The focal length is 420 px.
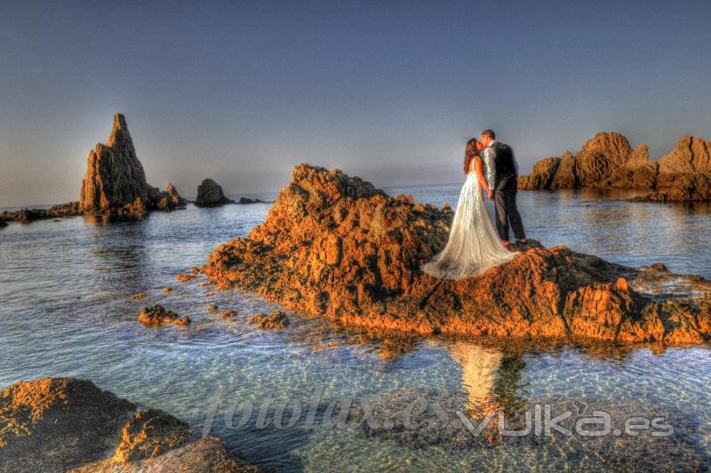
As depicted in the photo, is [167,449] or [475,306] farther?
[475,306]

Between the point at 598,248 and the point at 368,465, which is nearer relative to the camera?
the point at 368,465

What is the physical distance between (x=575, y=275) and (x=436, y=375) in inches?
188

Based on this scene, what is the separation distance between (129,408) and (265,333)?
12.5ft

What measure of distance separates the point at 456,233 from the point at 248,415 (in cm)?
619

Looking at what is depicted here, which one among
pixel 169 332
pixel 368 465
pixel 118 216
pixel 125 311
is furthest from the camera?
pixel 118 216

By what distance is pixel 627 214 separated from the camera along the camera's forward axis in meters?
38.4

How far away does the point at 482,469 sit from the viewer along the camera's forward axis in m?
4.79

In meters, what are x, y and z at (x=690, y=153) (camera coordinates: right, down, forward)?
(62.57, -15.46, 79.00)

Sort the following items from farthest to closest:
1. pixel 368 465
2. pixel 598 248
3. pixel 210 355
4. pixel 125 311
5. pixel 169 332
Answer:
1. pixel 598 248
2. pixel 125 311
3. pixel 169 332
4. pixel 210 355
5. pixel 368 465

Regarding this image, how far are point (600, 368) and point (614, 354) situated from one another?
80 cm

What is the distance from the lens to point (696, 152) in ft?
257

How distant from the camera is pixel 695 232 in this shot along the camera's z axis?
24234mm

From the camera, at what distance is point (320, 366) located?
309 inches

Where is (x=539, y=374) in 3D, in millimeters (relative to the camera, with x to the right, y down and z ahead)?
(3029, 2274, 6973)

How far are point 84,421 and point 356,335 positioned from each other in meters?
5.17

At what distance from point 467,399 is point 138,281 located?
15.8 m

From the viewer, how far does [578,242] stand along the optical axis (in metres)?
23.3

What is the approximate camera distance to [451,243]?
10203mm

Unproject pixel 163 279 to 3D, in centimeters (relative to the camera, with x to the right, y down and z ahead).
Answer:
(-815, 184, 1789)

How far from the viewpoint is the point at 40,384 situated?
6398 millimetres

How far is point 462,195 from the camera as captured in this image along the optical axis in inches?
397

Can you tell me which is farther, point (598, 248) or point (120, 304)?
point (598, 248)
